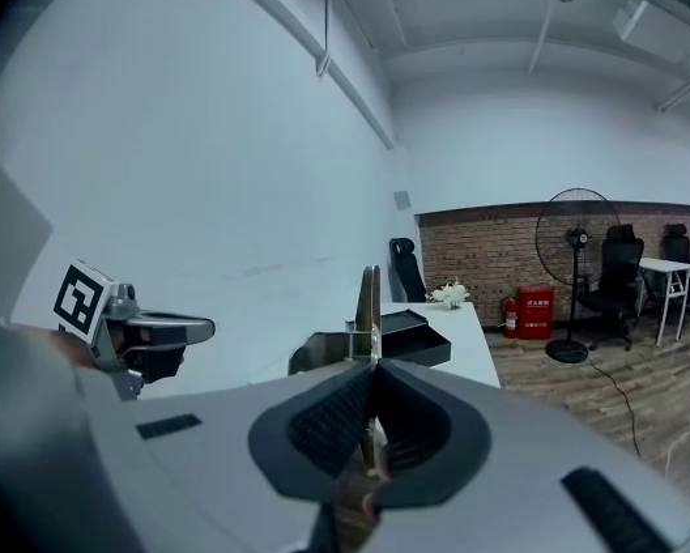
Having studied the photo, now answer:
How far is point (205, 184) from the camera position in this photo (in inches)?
16.88

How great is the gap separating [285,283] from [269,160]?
0.422 meters

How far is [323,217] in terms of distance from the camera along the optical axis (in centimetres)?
86.7

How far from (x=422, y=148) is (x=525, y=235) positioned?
153.2 cm

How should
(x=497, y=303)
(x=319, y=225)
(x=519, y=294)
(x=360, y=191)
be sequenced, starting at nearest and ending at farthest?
1. (x=319, y=225)
2. (x=360, y=191)
3. (x=519, y=294)
4. (x=497, y=303)

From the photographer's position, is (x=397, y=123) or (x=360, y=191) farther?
(x=397, y=123)

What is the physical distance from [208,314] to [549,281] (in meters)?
2.794

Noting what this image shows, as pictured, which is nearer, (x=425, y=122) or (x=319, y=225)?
(x=319, y=225)

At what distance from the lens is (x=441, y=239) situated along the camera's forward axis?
207.2cm

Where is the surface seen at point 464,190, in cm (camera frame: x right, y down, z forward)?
(124.0, -90.8, 172.5)

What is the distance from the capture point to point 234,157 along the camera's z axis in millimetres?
488

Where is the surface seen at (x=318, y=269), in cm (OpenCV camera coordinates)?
(-11.1, -2.6, 82.2)

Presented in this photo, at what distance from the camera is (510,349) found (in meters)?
1.503

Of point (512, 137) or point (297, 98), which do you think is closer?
point (297, 98)

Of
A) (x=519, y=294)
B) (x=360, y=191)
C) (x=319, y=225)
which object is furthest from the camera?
(x=519, y=294)

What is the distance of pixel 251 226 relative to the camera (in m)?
0.556

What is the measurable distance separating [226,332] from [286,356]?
8.99 inches

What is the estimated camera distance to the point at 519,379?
1.108 m

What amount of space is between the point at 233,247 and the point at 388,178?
1.767 meters

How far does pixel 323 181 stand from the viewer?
868mm

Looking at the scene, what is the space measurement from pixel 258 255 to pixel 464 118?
2485 millimetres

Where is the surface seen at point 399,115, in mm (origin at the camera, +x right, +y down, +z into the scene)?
(600, -1947, 1897)

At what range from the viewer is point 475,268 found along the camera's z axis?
1.930 metres
